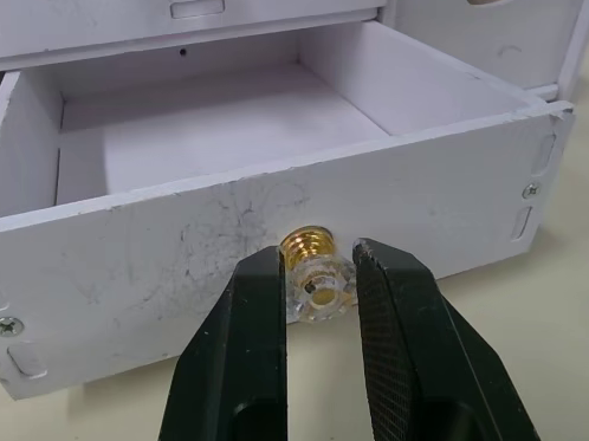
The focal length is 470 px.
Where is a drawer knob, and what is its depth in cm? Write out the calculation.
Position in the image: (321, 289)
Endpoints: (313, 226), (325, 318)
Apparent size = √((325 − 313)² + (318 − 226)²) = 93 px
Actual size ≈ 2.1 cm
Depth = focal length × actual size / apparent size = 470 × 2.1 / 93 = 10.6 cm
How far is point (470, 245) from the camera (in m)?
0.129
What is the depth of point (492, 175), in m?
0.116
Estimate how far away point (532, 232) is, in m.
0.134
